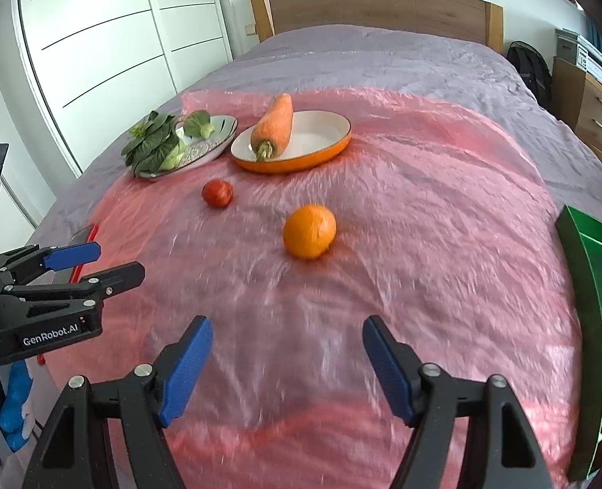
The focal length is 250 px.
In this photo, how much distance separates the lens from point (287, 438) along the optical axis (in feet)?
0.378

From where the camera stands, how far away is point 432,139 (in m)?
0.297

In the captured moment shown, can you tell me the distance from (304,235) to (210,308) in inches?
3.60

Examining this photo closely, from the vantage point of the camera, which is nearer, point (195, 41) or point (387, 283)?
point (387, 283)

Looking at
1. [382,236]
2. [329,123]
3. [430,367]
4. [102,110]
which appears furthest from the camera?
[102,110]

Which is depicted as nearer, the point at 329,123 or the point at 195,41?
the point at 329,123

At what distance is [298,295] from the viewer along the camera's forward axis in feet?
0.599

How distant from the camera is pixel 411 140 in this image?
0.299 metres

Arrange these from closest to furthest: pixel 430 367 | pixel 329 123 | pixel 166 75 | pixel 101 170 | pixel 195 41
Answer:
pixel 430 367, pixel 329 123, pixel 101 170, pixel 166 75, pixel 195 41

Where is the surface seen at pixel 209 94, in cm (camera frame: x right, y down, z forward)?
(-17.8, -30.3, 42.2)

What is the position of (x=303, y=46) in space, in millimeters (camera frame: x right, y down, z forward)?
(25, -920, 920)

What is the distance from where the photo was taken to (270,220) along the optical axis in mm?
236

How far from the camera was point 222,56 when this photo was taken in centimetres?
134.9

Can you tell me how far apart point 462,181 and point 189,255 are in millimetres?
290

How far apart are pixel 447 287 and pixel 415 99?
314mm

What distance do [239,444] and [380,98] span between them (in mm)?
441

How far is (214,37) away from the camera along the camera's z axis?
1.198 metres

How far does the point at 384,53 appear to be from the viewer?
0.754 m

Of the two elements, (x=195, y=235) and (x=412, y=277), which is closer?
(x=412, y=277)

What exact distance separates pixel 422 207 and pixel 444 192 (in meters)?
0.037

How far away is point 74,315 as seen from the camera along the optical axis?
0.274ft

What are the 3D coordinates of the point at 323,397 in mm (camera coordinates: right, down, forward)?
(14, 89, 130)

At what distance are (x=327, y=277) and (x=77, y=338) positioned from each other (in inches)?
6.62
